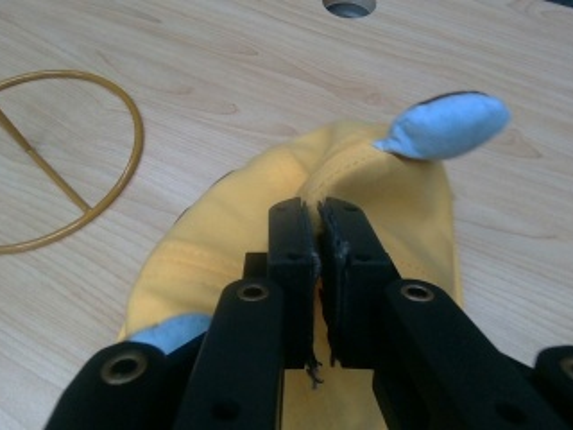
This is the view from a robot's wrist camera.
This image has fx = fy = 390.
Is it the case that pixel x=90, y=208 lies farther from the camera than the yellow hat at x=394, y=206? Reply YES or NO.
YES

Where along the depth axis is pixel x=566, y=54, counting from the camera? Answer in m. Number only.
0.333

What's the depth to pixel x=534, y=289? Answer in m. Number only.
0.235

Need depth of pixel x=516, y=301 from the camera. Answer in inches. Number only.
9.1

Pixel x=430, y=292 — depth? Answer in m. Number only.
0.073

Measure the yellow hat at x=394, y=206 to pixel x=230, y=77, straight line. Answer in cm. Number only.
21.2

